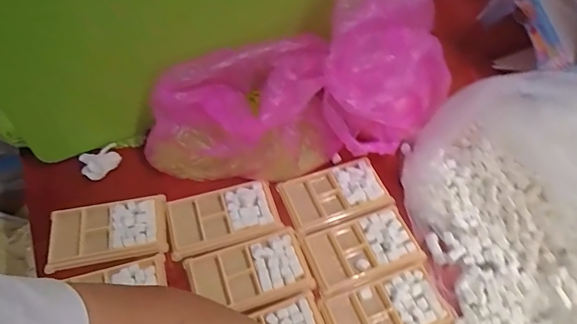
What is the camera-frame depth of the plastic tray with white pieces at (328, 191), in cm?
56.0
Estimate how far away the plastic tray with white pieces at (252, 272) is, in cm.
49.3
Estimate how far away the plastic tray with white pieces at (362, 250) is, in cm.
51.5
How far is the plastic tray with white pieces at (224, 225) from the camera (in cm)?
53.3
